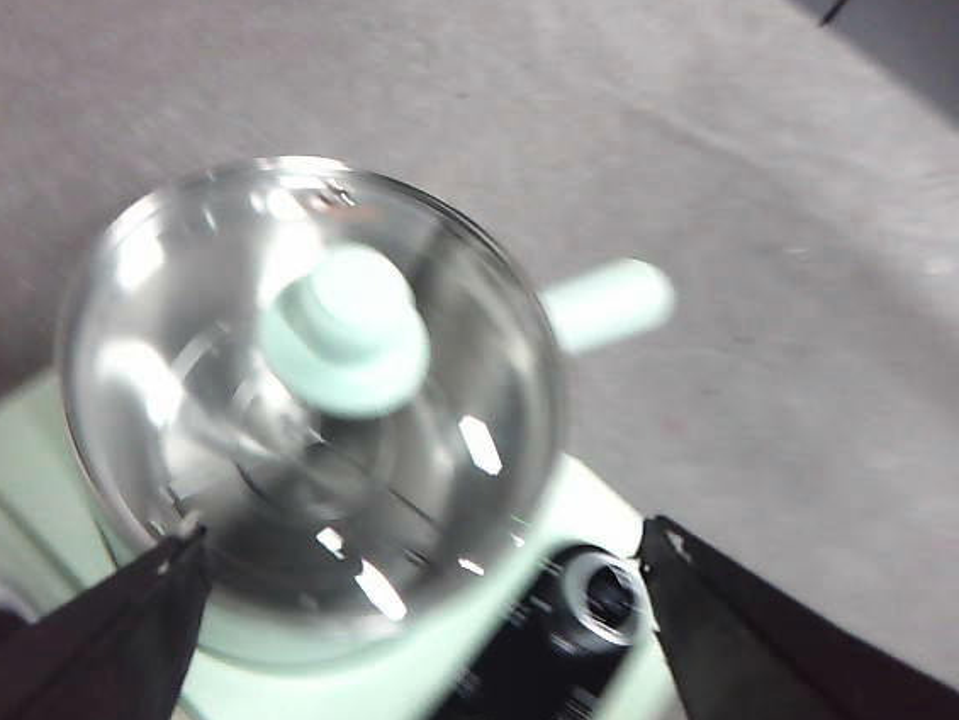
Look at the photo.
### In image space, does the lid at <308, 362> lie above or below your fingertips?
above

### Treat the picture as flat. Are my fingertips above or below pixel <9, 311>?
below

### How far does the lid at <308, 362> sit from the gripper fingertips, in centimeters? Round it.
10cm

